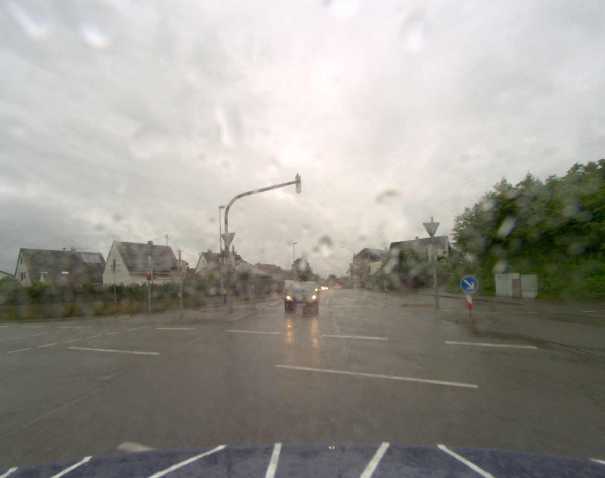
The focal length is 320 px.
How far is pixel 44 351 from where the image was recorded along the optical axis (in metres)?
7.60

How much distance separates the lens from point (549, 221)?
23.1 meters

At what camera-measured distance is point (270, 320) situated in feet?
41.5

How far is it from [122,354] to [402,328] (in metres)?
8.25

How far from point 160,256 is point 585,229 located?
154 ft

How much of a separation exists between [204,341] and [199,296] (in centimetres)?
1694

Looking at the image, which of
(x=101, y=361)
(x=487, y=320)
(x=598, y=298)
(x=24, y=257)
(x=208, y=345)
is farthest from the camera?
(x=24, y=257)

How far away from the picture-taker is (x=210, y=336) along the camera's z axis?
30.5 feet

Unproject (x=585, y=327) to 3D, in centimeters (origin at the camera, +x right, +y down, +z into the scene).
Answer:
(849, 275, 1001)

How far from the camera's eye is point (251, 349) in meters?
7.41

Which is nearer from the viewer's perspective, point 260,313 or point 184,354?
point 184,354

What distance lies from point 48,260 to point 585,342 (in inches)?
2630

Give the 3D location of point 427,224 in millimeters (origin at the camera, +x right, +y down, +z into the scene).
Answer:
(5489, -522, 14951)

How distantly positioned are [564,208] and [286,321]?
2040 cm

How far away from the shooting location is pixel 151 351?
287 inches

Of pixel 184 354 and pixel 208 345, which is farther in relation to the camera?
pixel 208 345

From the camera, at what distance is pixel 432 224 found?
14.9 metres

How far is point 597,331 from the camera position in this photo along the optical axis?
945 cm

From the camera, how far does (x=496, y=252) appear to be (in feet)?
96.2

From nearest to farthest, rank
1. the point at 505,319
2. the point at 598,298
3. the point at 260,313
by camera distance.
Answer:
1. the point at 505,319
2. the point at 260,313
3. the point at 598,298

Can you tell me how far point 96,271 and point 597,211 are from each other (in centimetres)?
6637

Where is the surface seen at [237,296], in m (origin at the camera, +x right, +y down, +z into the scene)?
(-5.76, 4.96, 26.50)

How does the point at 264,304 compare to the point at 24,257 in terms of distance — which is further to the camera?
the point at 24,257
